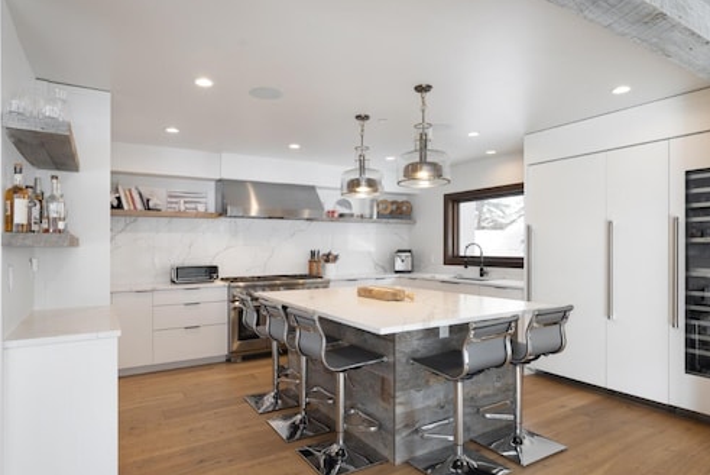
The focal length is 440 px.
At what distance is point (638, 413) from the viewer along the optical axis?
329 centimetres

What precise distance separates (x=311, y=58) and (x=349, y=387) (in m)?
2.13

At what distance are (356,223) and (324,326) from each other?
3109mm

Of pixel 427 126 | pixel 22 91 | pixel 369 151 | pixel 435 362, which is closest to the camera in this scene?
pixel 22 91

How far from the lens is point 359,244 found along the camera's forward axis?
6470 mm

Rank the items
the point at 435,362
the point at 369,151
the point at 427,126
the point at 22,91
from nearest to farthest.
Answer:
1. the point at 22,91
2. the point at 435,362
3. the point at 427,126
4. the point at 369,151

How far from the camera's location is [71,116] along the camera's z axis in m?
3.13

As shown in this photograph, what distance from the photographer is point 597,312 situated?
3701 millimetres

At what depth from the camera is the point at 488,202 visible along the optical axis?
18.4 feet

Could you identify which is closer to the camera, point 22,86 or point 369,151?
point 22,86

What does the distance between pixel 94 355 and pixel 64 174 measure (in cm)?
156

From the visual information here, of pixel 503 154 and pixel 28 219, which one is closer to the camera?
pixel 28 219

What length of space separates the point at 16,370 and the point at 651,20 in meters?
2.88

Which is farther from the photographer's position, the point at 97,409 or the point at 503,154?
the point at 503,154

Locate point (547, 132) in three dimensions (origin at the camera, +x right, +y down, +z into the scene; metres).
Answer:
(1.81, -0.98, 4.14)

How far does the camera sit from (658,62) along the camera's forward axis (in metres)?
2.66

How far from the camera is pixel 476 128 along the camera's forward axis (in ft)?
13.5

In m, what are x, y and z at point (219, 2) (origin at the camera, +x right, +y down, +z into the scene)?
(-0.62, -1.07, 2.08)

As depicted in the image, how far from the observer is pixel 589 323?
376cm

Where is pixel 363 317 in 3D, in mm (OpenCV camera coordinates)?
(49, 440, 2390)

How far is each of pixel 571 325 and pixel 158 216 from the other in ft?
14.3

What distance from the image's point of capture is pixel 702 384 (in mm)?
3073

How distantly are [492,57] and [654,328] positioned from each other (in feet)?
7.91
